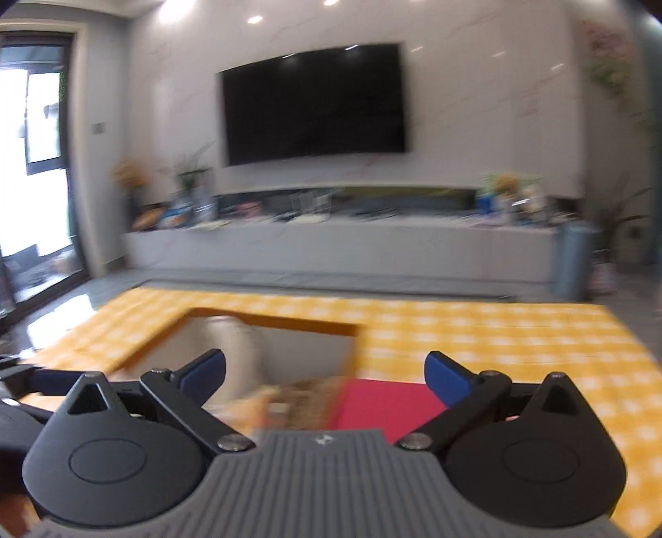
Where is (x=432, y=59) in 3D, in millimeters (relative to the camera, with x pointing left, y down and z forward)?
(-594, -1220, 1338)

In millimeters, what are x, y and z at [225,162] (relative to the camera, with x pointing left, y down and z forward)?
(653, -751, 1841)

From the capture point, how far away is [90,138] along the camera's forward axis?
1818 millimetres

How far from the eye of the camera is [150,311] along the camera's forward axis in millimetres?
650

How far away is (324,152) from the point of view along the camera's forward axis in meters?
1.648

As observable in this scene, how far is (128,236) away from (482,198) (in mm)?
2582

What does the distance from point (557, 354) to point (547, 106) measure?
1.658 metres

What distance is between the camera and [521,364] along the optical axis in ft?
1.249

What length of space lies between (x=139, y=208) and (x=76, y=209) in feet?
2.029

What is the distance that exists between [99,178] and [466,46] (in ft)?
9.271

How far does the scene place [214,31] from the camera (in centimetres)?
155.3

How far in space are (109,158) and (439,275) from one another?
8.879 feet

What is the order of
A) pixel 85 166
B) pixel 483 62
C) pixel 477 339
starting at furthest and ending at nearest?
pixel 85 166
pixel 483 62
pixel 477 339

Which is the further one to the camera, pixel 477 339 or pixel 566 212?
pixel 566 212

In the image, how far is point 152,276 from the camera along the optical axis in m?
2.028

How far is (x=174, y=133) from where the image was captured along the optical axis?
194.1cm

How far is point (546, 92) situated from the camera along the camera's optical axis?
1.196 m

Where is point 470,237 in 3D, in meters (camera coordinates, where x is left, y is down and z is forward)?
(-0.742, -0.209, 1.468)

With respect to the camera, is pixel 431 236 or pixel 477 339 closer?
pixel 477 339

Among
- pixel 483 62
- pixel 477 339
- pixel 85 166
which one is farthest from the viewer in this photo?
pixel 85 166

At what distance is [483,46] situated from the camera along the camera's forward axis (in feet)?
3.959

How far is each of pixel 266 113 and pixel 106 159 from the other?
61.55 inches

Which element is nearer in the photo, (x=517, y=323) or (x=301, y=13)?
(x=517, y=323)
